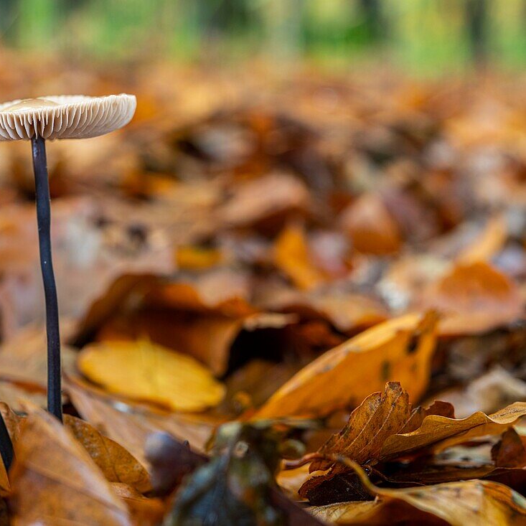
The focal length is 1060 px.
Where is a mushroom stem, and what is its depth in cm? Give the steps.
Pixel: (49, 279)
Edges: (37, 139), (61, 421)
Span in the image = sqrt((61 - 37)^2 + (421 - 139)^2) = 283 px
Actual span ≈ 7.0 cm
Depth = focal length * actual span / span in the image = 1060 * 7.0 / 283 = 26.2 cm
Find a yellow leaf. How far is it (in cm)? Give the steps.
Pixel: (360, 369)
Edges: (252, 418), (434, 335)
Span in the image = sqrt((434 - 252)^2 + (418 - 335)^2) = 200 px
Actual span ≈ 5.6 cm
Depth = focal length * actual span / span in the image = 1060 * 5.6 / 200 = 29.7 cm
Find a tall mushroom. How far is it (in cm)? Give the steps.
Pixel: (39, 131)
Edges: (39, 98), (58, 418)
Span in the image = sqrt((58 - 39)^2 + (418 - 98)^2) = 321 px
Actual span ≈ 7.8 cm
Depth = focal length * actual span / span in the image = 1060 * 7.8 / 321 = 25.8 cm
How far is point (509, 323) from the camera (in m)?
0.35
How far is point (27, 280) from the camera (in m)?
0.40
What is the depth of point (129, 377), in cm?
33.8
